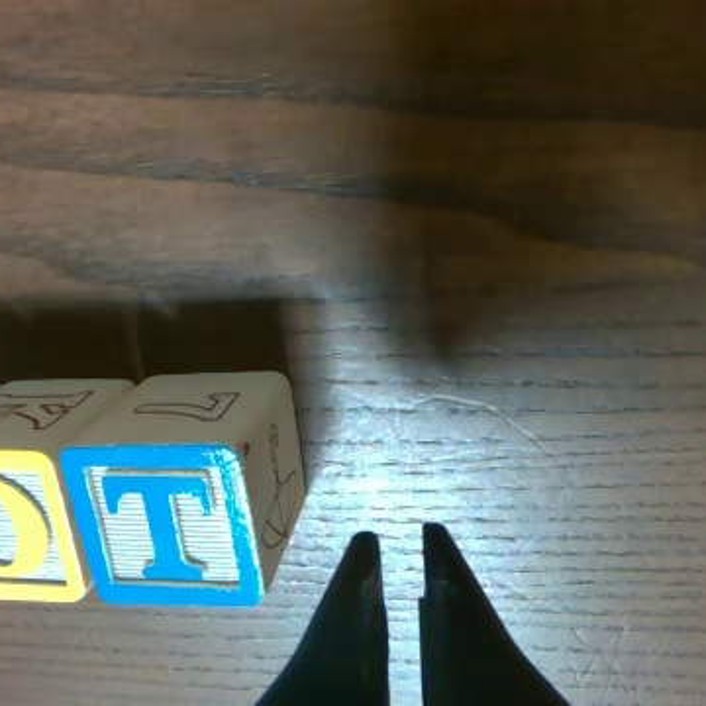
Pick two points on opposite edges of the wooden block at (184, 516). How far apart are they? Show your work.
Actual size ~ 4.0 cm
Opposite edges: (178, 377), (189, 602)
Size in the image = sqrt((189 - 178)**2 + (602 - 377)**2) = 225 px
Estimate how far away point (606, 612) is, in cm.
13.2
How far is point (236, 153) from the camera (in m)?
0.11
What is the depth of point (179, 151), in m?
0.11
